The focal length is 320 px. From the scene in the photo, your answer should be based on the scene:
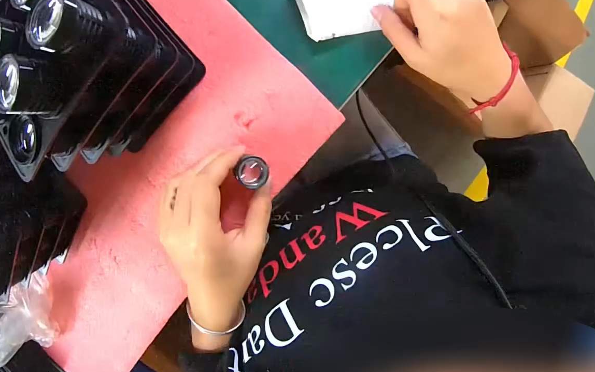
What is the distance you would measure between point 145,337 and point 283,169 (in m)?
0.25

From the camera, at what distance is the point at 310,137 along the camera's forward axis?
0.25m

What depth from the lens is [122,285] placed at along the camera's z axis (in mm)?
280

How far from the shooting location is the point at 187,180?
0.21 metres

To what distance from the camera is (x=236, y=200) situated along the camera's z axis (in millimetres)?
258

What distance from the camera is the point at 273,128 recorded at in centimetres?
25.2

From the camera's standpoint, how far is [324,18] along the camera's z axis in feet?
0.76

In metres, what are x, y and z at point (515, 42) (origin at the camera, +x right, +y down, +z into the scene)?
(0.613, -0.389, 0.677)

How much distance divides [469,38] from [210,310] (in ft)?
0.97

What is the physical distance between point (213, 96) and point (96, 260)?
20.7 centimetres

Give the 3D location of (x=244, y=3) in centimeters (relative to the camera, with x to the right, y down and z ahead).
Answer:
(-5.0, -15.2, 23.6)

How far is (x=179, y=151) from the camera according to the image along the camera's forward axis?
25.5 centimetres

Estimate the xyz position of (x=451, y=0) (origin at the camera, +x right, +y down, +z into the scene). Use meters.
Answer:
(0.105, -0.128, 0.175)

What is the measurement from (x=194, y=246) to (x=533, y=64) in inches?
38.75

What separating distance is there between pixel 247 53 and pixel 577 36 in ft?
3.13

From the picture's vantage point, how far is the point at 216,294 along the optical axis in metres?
0.24

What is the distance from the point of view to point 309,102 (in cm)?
24.6
